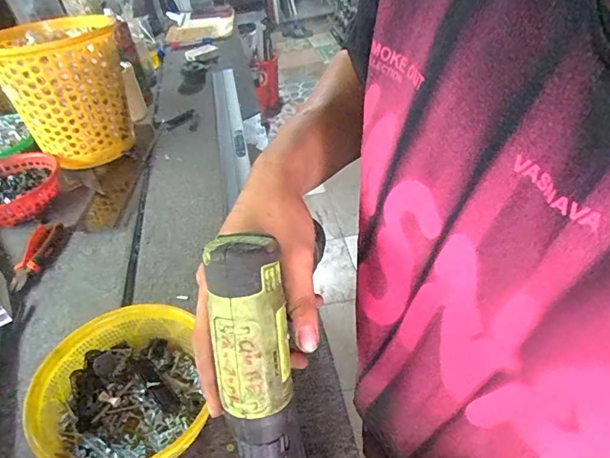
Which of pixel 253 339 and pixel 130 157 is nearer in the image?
pixel 253 339

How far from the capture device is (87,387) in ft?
1.472

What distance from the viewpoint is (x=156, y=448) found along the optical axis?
41.3 centimetres

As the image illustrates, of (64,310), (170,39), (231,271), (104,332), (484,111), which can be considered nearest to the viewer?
(484,111)

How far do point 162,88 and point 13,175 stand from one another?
53.1cm

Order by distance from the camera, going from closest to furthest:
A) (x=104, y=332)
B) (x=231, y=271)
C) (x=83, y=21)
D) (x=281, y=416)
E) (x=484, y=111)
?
(x=484, y=111) < (x=231, y=271) < (x=281, y=416) < (x=104, y=332) < (x=83, y=21)

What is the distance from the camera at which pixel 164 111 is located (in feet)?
3.523

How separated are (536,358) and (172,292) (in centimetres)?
48.3

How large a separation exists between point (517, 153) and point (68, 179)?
823 mm

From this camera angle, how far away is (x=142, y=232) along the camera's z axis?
71.4 centimetres

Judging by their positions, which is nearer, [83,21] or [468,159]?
[468,159]

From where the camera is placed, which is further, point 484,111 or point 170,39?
point 170,39

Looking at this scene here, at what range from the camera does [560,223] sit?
0.674ft

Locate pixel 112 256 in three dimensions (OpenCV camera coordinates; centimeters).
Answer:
(-30.9, 4.4, 67.1)

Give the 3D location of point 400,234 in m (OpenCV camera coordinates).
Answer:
(0.066, 0.004, 0.308)

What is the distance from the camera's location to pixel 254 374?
26.7 cm

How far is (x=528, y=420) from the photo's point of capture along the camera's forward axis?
264 millimetres

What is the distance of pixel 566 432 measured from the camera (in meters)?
0.242

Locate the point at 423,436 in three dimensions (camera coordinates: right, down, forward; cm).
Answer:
(9.4, 16.6, 34.8)

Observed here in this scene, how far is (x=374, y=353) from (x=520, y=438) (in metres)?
0.124

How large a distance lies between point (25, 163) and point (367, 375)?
80.1 cm

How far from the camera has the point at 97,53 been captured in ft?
2.500

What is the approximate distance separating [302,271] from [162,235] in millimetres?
468
